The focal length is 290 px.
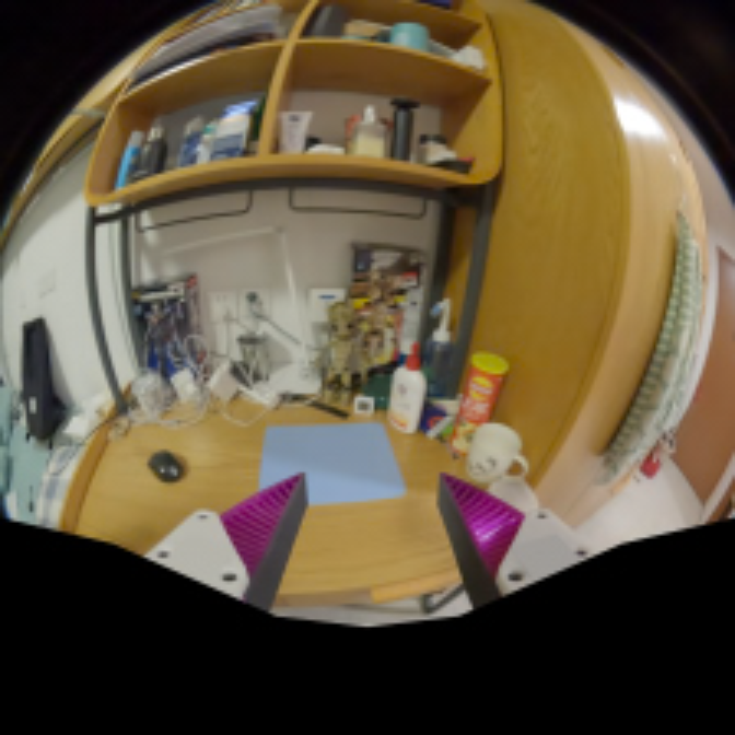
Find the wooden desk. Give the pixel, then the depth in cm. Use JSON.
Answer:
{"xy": [185, 490], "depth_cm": 42.0}

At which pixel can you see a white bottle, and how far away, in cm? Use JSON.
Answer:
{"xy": [408, 395], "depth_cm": 58.3}

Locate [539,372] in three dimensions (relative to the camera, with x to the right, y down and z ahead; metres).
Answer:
(0.303, 0.010, 0.443)

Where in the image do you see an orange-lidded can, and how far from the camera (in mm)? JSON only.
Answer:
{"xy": [483, 388], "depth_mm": 493}

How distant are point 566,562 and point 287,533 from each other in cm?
11.1

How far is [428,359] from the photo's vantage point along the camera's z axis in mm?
722

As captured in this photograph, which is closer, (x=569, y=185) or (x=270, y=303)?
(x=569, y=185)

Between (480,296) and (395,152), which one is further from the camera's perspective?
(480,296)

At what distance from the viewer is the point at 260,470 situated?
49.7 centimetres

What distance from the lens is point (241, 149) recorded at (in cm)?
33.4

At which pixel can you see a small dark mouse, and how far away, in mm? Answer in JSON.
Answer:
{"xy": [165, 470], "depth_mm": 420}

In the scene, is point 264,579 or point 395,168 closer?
point 264,579

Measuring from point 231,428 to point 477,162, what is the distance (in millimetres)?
797

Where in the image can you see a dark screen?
(41, 378)

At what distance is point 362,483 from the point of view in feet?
1.63

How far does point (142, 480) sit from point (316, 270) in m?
0.66

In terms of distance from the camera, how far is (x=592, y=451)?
18.60 inches

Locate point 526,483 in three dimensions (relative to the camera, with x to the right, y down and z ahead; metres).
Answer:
(0.308, 0.229, 0.463)

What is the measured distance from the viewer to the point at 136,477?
406 mm

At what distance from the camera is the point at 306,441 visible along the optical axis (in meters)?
0.58

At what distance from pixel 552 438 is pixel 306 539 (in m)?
0.44

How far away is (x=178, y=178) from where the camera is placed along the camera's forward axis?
32.2 centimetres
